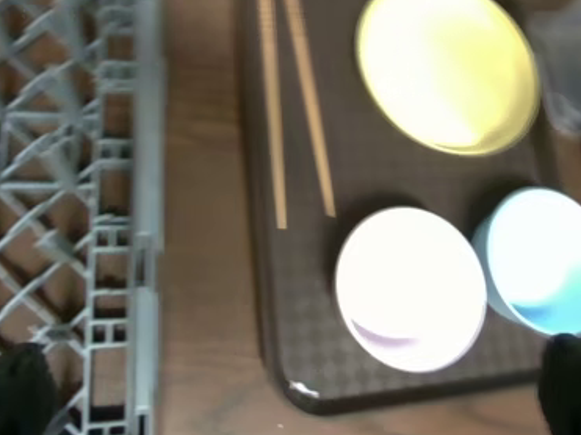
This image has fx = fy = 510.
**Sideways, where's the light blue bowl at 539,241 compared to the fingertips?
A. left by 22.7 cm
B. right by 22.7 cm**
B

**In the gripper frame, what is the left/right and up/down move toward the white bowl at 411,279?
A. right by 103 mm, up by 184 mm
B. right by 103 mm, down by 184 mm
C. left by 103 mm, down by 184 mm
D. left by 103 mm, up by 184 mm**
B

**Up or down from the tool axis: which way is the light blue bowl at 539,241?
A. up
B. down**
B

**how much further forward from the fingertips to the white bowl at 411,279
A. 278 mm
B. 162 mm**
A

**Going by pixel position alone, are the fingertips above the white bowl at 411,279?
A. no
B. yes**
A

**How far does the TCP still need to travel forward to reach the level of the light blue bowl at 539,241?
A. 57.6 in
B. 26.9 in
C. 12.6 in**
C

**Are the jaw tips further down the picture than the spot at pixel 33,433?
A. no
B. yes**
A

